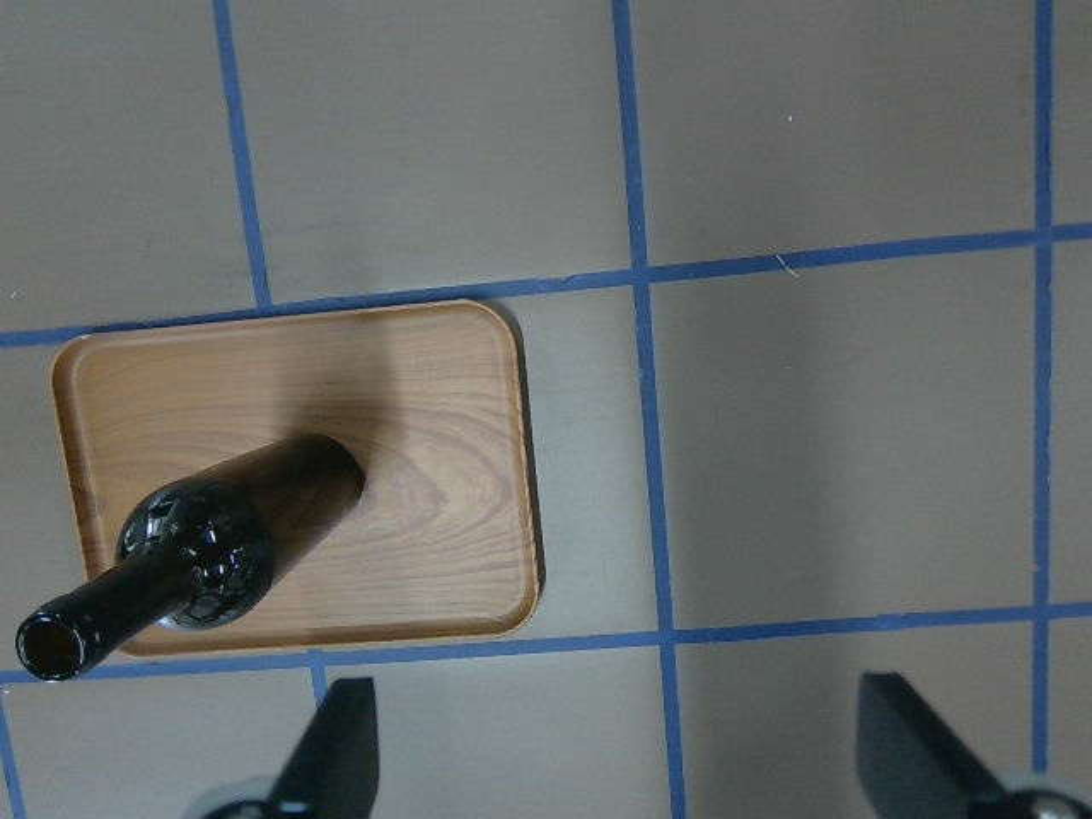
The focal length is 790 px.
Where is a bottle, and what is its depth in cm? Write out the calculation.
Pixel: (207, 545)
Opposite edges: (160, 490), (216, 625)
Size in the image = √((216 - 160)² + (625 - 490)²) = 146 px
Real size ≈ 6.8 cm
Depth = focal length · real size / size in the image = 790 · 6.8 / 146 = 36.8 cm
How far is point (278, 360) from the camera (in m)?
0.514
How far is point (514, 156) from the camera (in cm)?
48.6
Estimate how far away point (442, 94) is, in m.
0.483
